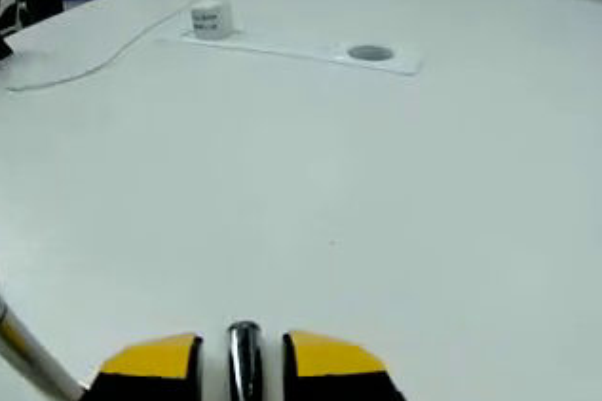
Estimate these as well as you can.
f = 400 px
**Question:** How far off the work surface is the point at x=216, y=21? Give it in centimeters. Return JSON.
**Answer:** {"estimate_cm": 2.5}

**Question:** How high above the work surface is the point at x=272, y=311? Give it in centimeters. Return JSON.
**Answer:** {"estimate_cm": 0.0}

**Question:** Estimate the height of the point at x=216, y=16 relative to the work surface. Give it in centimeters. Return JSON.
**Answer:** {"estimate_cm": 3.0}

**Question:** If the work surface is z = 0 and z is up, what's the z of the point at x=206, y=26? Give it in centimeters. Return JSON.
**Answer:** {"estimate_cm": 2.0}

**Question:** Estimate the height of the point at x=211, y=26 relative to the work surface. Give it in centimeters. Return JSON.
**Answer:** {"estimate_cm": 2.0}

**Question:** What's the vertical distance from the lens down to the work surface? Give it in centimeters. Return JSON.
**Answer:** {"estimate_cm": 12.4}

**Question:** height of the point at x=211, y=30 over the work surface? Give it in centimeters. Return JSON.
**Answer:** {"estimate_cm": 1.5}

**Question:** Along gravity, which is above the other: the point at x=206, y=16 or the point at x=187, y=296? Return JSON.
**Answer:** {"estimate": "point at x=206, y=16"}

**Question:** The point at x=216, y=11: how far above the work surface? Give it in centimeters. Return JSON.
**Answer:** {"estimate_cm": 3.5}

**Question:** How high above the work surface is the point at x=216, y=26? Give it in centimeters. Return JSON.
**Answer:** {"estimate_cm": 2.0}

